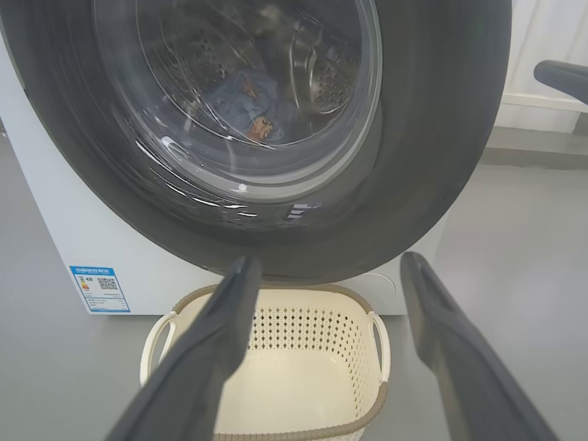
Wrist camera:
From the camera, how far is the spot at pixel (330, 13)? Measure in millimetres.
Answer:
379 mm.
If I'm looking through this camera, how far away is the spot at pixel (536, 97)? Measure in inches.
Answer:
48.4 in.
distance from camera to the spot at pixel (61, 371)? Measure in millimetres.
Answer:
600 mm.
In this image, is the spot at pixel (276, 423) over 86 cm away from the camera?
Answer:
Nope.
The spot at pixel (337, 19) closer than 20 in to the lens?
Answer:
Yep.
